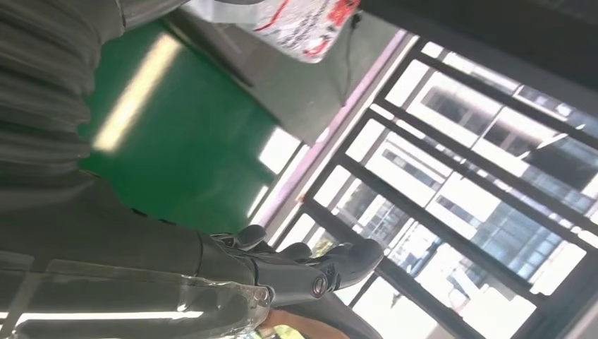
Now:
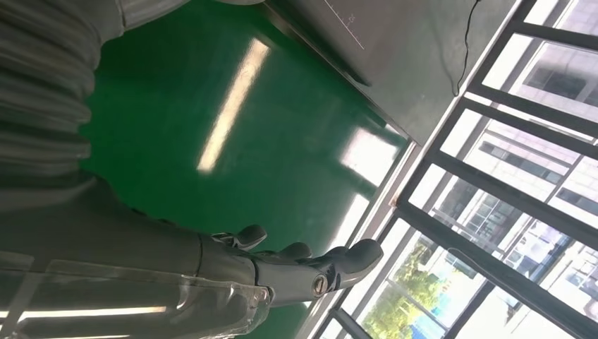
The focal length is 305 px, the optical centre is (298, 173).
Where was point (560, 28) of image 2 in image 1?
[449, 64]
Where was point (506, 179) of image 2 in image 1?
[400, 186]
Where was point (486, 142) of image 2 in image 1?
[389, 151]
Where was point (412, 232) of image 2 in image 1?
[316, 228]
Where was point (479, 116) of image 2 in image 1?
[383, 127]
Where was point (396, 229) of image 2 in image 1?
[302, 224]
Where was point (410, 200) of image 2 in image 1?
[315, 198]
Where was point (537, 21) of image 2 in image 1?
[431, 54]
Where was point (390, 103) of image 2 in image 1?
[277, 105]
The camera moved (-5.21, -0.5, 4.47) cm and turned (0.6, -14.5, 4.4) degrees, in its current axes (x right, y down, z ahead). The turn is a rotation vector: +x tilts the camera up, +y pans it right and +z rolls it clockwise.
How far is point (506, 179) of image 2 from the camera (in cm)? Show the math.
In image 1: (400, 186)
Lens distortion: small
Corrected for the turn = (400, 186) rotated by (-0.6, 14.5, -4.4) degrees = (497, 179)
Shift in x = 497 - 506 = -9 px, too small to triangulate
Depth ~ 220.2 cm
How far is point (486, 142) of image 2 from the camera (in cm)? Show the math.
In image 1: (389, 151)
Lens distortion: small
Corrected for the turn = (389, 151) rotated by (-0.6, 14.5, -4.4) degrees = (480, 141)
Shift in x = 480 - 486 = -6 px, too small to triangulate
Depth ~ 231.3 cm
